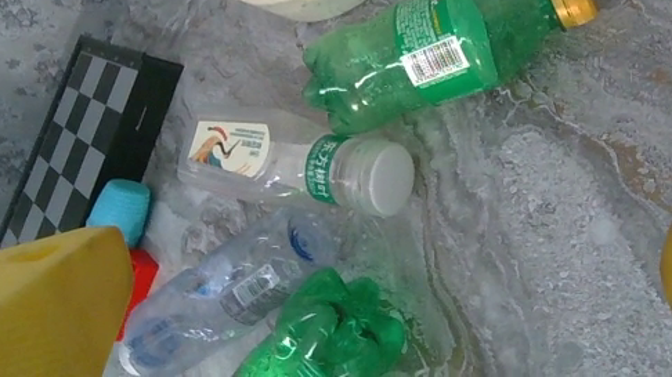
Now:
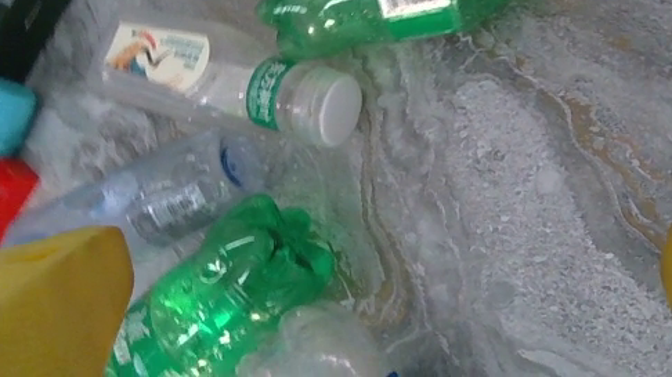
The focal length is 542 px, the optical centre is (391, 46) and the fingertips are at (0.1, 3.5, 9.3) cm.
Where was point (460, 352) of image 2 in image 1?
out of view
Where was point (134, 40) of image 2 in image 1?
[210, 135]
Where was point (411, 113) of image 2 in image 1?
[462, 173]
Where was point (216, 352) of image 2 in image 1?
out of view
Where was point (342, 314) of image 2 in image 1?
out of view
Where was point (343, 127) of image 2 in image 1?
[396, 195]
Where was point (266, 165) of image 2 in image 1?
[338, 237]
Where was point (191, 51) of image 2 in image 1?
[255, 139]
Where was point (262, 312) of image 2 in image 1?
out of view
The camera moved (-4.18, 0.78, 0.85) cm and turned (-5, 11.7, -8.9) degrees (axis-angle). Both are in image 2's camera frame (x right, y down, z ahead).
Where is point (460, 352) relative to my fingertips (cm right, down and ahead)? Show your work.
Same point in image 1: out of view, so can't triangulate
Depth by eye: about 24.0 cm
Right of the camera: about 3.1 cm
Down from the camera: about 13.7 cm
From the fingertips = (right, down, depth) - fingertips = (3.1, 13.7, 24.0) - (0.1, 3.5, 9.3) = (3.0, 10.2, 14.7) cm
Would the fingertips close on that exact spot? no
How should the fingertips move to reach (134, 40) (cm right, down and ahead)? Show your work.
Same point in image 1: (210, 135)
Lens distortion: small
With the camera's turn undone = (210, 135) rotated by (5, -11.7, 8.9) degrees = (69, 53)
Shift in x = 69 - 134 = -65 px
Pixels from centre = 69 - 391 = -322 px
Depth = (focal length * move right - pixels from centre * move ahead) / shift = (542 * (-4.18) - (-322) * 0.85) / (-65) = (-2265.56 - (-273.7)) / (-65) = -1991.86 / (-65) = 30.6 cm
Right of the camera = (x - centre x) * depth / focal length = (134 - 391) * 30.6 / 542 = -14.5 cm
Down from the camera = (y - centre y) * depth / focal length = (40 - 46) * 30.6 / 542 = -0.3 cm
From the fingertips = (right, down, depth) - fingertips = (-14.5, -0.3, 30.6) - (0.1, 3.5, 9.3) = (-14.6, -3.8, 21.3) cm
Would the fingertips close on that exact spot? no
